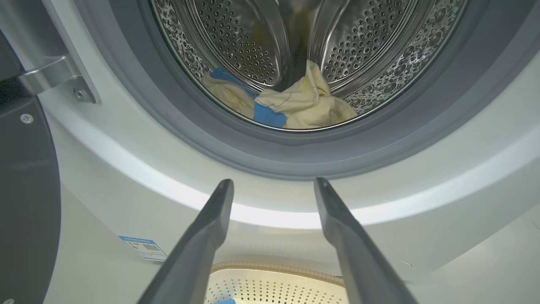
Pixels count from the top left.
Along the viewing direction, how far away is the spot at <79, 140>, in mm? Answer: 205 millimetres.
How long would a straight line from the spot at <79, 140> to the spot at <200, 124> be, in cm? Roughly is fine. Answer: 12 centimetres.
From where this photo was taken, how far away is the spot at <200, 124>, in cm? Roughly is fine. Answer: 22 centimetres.
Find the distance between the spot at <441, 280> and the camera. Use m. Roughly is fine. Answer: 0.46 metres.
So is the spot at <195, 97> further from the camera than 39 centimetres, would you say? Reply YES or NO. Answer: NO.
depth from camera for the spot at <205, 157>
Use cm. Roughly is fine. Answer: 23 centimetres.
